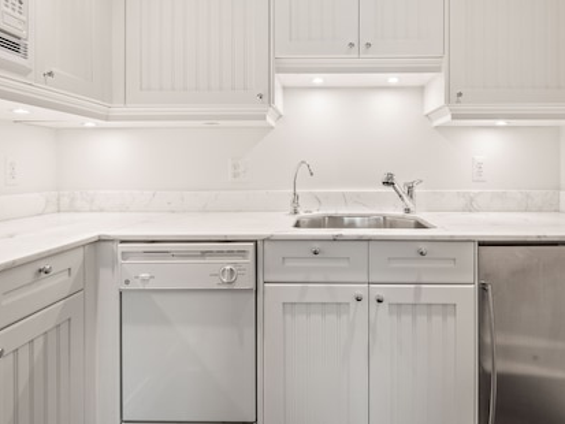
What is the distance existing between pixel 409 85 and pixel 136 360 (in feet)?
5.83

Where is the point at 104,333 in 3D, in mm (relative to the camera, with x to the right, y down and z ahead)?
(-652, 440, 1680)

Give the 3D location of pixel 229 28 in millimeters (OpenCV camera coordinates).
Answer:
(-240, -837, 1862)

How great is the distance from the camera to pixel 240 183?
229cm

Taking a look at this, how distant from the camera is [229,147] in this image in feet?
7.45

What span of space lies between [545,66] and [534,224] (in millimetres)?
727

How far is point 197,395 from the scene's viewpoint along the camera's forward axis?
1.65 m

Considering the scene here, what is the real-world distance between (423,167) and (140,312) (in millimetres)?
1518

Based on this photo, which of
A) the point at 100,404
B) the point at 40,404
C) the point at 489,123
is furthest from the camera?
the point at 489,123

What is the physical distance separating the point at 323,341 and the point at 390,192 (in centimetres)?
93

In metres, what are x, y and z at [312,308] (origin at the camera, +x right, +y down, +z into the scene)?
(0.12, 0.35, 1.61)

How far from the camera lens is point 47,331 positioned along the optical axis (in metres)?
1.44

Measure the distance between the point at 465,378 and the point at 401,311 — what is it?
13.3 inches

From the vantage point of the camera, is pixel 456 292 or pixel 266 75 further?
pixel 266 75

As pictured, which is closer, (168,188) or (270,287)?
(270,287)

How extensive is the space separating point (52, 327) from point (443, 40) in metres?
1.87

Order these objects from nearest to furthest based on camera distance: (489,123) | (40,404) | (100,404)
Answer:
(40,404)
(100,404)
(489,123)

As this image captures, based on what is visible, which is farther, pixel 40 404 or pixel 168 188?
pixel 168 188

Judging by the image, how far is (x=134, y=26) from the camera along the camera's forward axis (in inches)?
75.5

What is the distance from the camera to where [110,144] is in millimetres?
2318

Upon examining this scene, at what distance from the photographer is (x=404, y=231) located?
1.57 m

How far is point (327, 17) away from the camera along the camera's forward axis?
1812 millimetres

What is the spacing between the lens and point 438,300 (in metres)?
1.55
